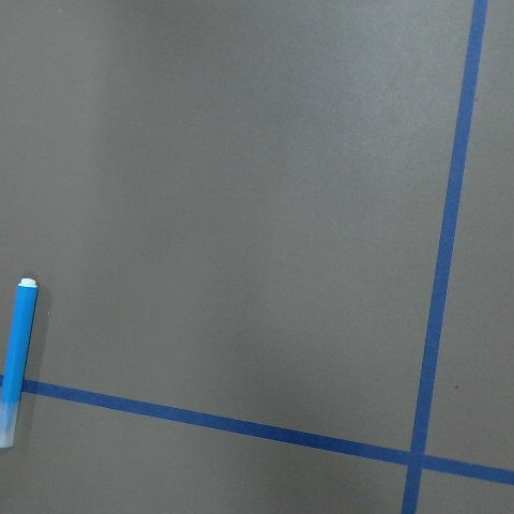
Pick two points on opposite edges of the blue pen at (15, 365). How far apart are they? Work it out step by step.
Actual size ≈ 13.4 cm
Edges: (2, 447), (29, 279)
Apparent size = sqrt((29 - 2)^2 + (447 - 279)^2) = 170 px
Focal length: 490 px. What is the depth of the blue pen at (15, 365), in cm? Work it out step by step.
Distance from the camera = focal length * actual size / apparent size = 490 * 13.4 / 170 = 38.6 cm
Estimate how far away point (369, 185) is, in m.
0.378
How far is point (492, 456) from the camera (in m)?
0.354
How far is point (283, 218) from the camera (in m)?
0.384
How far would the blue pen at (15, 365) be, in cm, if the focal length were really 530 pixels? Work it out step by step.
Distance from the camera = focal length * actual size / apparent size = 530 * 13.4 / 170 = 41.8 cm
